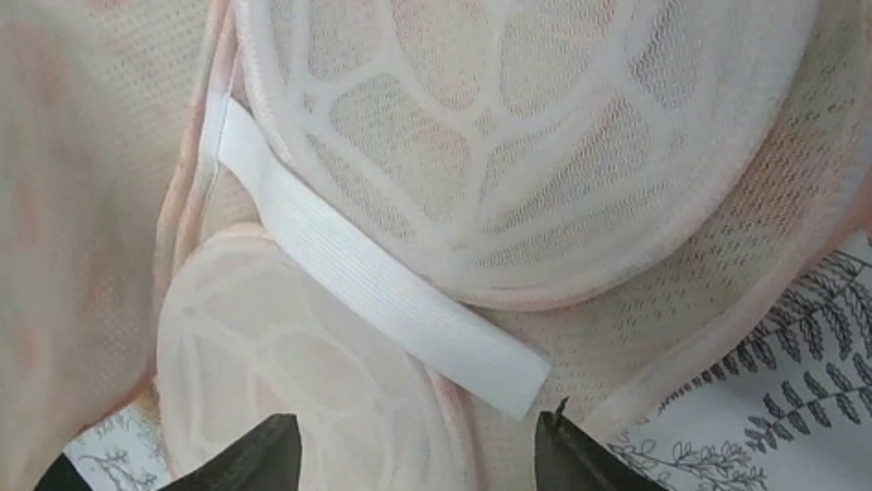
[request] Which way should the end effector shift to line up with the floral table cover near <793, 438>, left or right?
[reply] right
